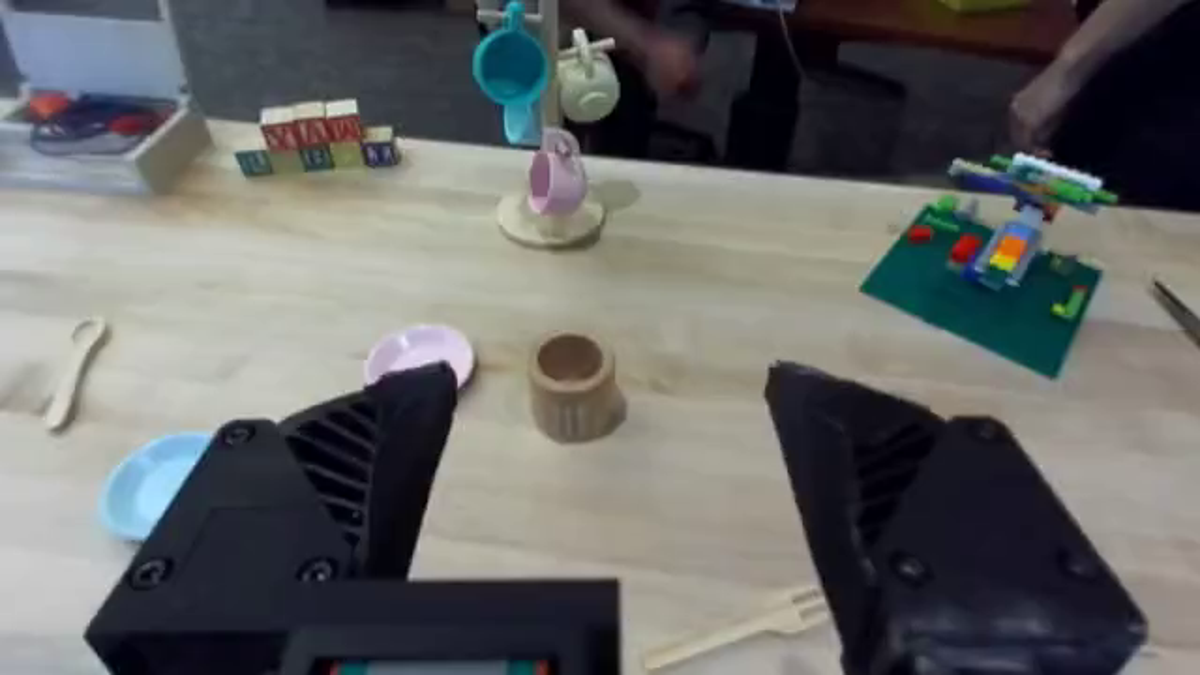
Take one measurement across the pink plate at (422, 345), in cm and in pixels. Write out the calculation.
True span ≈ 7.8 cm
Opposite edges: (370, 353), (473, 357)
Span in pixels = sqrt((473 - 370)^2 + (357 - 353)^2) = 103 px
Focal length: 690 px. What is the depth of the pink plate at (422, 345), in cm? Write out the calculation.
Depth = focal length * true span / span in pixels = 690 * 7.8 / 103 = 52.3 cm
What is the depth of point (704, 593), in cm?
40.4
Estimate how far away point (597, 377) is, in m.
0.443
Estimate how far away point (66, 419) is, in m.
0.484
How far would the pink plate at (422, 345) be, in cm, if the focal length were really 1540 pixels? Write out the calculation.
Depth = focal length * true span / span in pixels = 1540 * 7.8 / 103 = 116.6 cm
